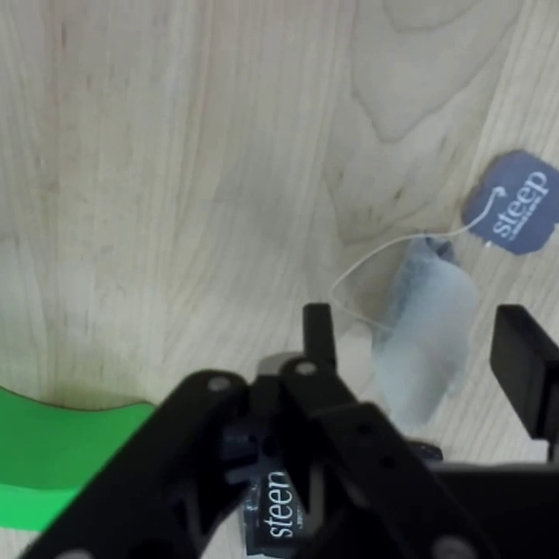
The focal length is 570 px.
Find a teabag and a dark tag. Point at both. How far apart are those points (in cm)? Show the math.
Teabag: at (427, 342), depth ~ 15.6 cm
Dark tag: at (519, 203), depth ~ 17.1 cm
Offset in the image plane ~ 5.0 cm
Depth offset = 17.1 - 15.6 = 1.5 cm
Total distance = sqrt(offset in the image plane**2 + depth offset**2) = sqrt(5.0**2 + 1.5**2) = 5.2 cm
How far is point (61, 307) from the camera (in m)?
0.20
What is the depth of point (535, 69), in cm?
15.5
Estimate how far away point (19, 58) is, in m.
0.16
